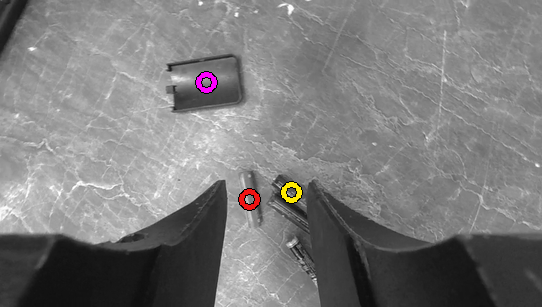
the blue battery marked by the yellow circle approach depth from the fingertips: 25 millimeters
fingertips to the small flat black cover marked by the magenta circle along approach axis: 101 millimeters
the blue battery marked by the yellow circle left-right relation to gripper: right
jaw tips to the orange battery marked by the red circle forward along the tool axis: 24 millimeters
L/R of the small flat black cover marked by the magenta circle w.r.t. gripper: left
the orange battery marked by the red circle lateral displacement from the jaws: left: 13 millimeters
